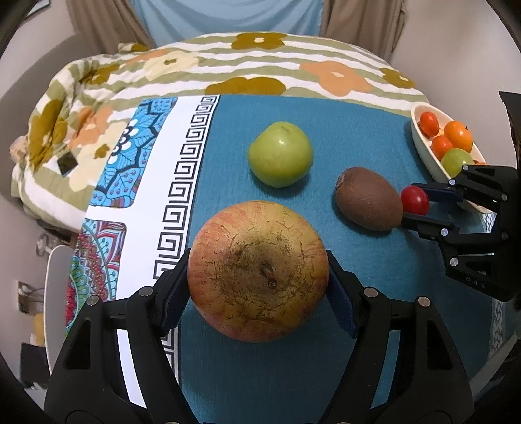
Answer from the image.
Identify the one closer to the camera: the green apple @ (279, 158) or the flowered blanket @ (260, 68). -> The green apple
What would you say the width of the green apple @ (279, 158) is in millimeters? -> 52 millimeters
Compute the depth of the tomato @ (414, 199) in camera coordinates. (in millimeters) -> 137 millimeters
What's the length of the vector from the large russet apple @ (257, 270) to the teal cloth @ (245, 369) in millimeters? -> 98 millimeters
